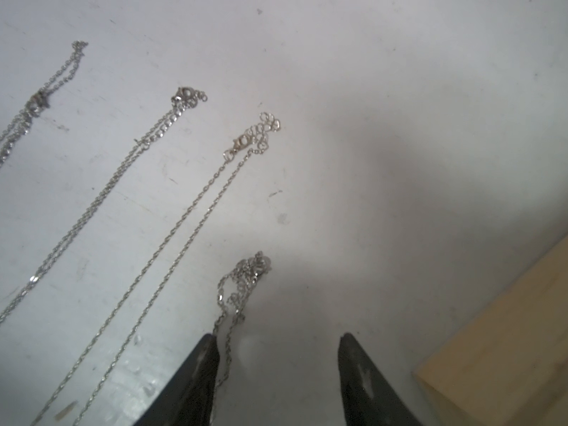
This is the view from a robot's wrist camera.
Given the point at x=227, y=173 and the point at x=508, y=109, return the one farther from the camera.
point at x=508, y=109
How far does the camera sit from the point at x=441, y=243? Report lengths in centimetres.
12.0
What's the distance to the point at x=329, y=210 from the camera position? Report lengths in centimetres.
11.4
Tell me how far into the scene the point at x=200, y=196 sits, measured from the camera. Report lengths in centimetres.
10.6
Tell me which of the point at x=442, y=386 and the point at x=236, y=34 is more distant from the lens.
point at x=236, y=34
